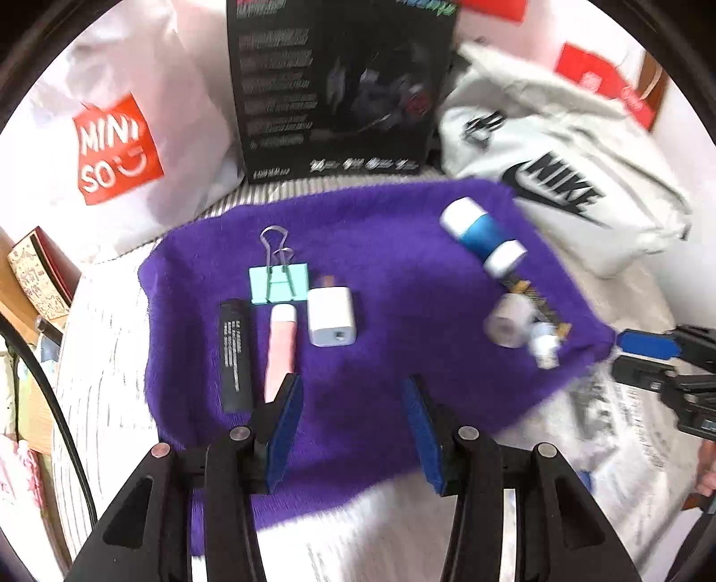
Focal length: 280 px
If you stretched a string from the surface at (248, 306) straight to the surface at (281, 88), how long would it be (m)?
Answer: Around 0.202 meters
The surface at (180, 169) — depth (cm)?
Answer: Around 17.9 centimeters
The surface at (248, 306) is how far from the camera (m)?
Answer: Around 0.187 meters
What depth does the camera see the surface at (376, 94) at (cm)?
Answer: Around 20.8 centimeters
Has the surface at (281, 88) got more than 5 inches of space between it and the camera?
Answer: Yes
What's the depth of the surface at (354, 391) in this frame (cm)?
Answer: Around 16.7 centimeters
